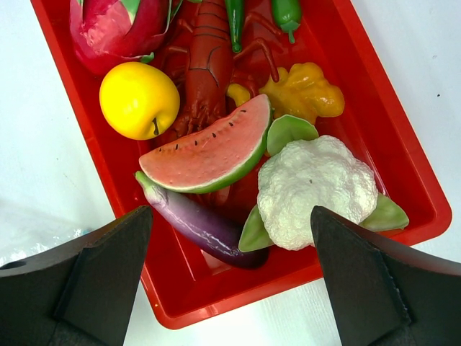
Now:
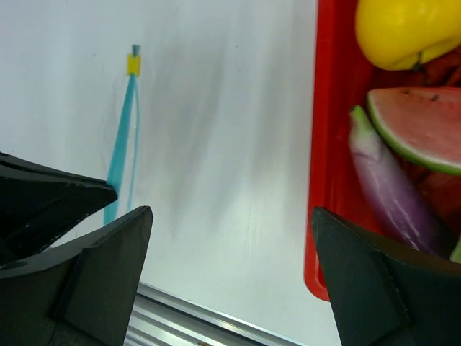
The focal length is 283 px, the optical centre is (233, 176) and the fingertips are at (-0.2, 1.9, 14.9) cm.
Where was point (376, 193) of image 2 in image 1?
[179, 224]
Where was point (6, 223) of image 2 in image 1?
out of view
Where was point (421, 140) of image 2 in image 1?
[175, 178]
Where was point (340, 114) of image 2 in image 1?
[130, 181]
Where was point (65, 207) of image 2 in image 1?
out of view
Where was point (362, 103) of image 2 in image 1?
[139, 168]
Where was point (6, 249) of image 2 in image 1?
out of view
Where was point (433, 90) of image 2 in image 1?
[175, 142]
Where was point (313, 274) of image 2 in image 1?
[162, 312]
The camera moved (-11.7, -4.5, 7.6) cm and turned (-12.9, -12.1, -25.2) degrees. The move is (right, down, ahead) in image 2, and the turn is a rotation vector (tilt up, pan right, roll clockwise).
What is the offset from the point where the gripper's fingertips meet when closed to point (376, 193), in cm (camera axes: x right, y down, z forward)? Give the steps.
Match in image 1: (179, 224)
Lens distortion: small
With the camera's turn undone = (179, 224) rotated by (12.9, 12.1, 25.2) degrees = (237, 147)
Shift in x = 237 - 376 = -139 px
Pixels from centre = 237 - 233 = 4 px
Depth = (focal length · move right - pixels from centre · move ahead) / shift = (283 · (-11.7) - 4 · 7.6) / (-139) = (-3311.1 - 30.4) / (-139) = -3341.5 / (-139) = 24.0 cm
Right of the camera = (x - centre x) · depth / focal length = (376 - 233) · 24.0 / 283 = 12.1 cm
Down from the camera = (y - centre y) · depth / focal length = (193 - 176) · 24.0 / 283 = 1.4 cm
From the fingertips = (right, down, depth) - fingertips = (12.1, 1.4, 24.0) - (-0.2, 1.9, 14.9) = (12.3, -0.5, 9.1) cm
Would the fingertips close on that exact spot? no
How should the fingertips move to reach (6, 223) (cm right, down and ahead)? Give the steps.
Match in image 1: out of view, so can't triangulate
Depth ≈ 18.5 cm
Right of the camera ≈ -15.0 cm
Down from the camera ≈ 3.2 cm
From the fingertips = (right, down, depth) - fingertips = (-15.0, 3.2, 18.5) - (-0.2, 1.9, 14.9) = (-14.8, 1.3, 3.6) cm
Would the fingertips close on that exact spot? no
